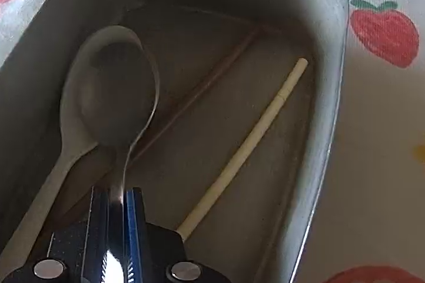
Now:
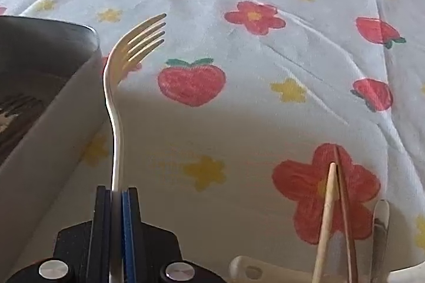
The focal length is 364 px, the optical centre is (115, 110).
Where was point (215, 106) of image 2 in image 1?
[418, 67]
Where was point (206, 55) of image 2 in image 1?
out of view
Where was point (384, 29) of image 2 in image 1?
out of view
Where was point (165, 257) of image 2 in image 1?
on the gripper
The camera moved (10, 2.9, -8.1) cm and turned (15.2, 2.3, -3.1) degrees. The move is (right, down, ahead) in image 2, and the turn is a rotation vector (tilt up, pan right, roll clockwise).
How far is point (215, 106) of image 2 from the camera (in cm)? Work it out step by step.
Same point in image 1: (418, 67)
Lens distortion: too large to triangulate
Depth: about 23.8 cm
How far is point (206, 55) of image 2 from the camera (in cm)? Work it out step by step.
Same point in image 1: out of view, so can't triangulate
Depth: about 27.7 cm
